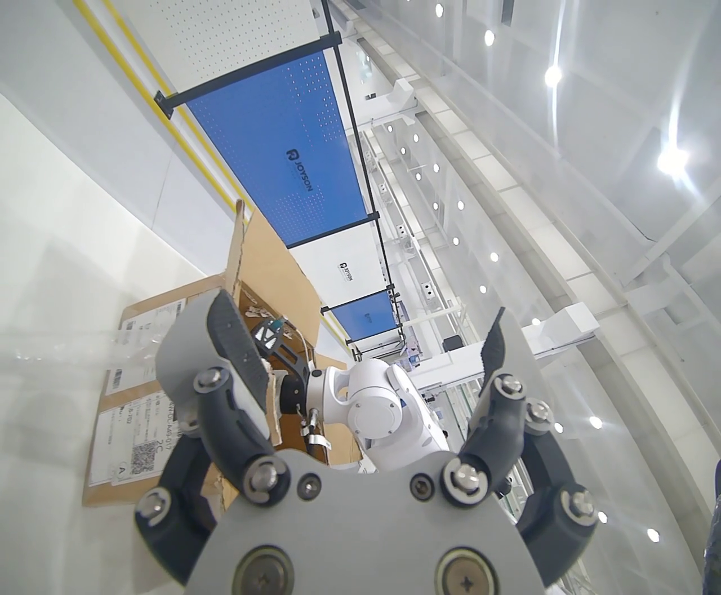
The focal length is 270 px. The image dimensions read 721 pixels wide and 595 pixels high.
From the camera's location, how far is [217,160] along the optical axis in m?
1.961

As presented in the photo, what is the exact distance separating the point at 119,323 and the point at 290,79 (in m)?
1.921

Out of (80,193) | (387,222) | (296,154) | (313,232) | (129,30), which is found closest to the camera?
(80,193)

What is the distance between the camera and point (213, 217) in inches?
72.52

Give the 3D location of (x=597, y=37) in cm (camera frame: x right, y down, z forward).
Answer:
(323.3, -366.3, 326.0)

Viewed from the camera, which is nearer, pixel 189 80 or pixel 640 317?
pixel 189 80

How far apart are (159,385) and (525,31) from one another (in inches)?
269.78

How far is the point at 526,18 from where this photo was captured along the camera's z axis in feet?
13.587

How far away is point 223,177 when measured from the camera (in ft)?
6.720

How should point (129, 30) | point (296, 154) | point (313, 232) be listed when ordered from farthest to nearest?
point (313, 232) > point (296, 154) > point (129, 30)

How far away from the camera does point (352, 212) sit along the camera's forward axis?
8.438ft

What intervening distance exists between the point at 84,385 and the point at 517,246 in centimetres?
673.9

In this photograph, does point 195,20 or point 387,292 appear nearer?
point 195,20

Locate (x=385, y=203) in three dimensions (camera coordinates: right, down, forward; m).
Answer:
(0.514, -2.683, 7.625)

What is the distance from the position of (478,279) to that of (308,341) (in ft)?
23.437

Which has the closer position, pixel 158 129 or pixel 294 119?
pixel 158 129

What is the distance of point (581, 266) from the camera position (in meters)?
4.857

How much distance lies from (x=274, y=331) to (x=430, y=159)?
8488 millimetres

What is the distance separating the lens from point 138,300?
0.381m

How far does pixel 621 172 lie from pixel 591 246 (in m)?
1.374

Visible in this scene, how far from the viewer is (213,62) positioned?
149.2 cm

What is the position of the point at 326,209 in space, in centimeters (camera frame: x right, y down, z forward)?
(-37.4, -81.8, 248.3)

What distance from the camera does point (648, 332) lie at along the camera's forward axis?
409.6cm
